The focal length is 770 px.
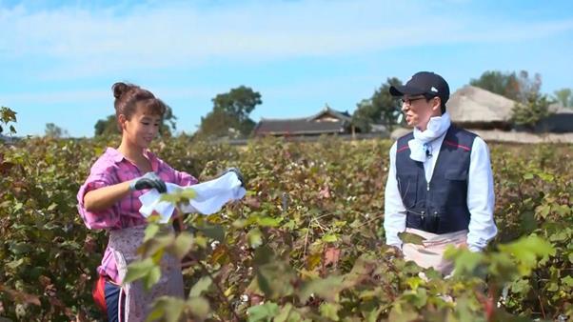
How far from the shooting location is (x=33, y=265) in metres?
3.30

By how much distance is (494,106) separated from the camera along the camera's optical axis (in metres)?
28.2

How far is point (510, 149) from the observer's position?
573 inches

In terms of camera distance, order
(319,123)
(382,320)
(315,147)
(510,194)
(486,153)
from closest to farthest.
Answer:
(382,320)
(486,153)
(510,194)
(315,147)
(319,123)

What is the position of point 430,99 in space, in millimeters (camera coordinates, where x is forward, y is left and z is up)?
(2941, -548, 233)

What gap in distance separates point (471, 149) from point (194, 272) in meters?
1.13

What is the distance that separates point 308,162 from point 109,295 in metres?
5.09

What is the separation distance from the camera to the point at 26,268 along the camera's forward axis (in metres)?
3.21

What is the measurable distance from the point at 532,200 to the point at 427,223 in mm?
1008

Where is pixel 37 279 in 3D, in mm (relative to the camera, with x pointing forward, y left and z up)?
(3193, 1028, -489)

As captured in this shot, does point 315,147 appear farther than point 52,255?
Yes

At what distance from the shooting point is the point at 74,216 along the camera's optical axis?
3719 mm

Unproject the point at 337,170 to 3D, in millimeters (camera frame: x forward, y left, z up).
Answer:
(7055, -464, -82)

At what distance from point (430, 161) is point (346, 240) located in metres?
0.74

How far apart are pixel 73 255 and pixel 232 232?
1.50 metres

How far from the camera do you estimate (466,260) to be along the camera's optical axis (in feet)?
4.01

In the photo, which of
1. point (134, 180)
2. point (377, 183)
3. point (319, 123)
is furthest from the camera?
point (319, 123)

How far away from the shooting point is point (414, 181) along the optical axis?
3004mm

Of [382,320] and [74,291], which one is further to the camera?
[74,291]

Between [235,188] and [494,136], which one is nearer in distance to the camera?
[235,188]

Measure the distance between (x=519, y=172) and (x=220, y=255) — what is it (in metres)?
3.00

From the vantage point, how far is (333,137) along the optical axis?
14.6 metres

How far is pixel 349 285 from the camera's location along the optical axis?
1.74 metres
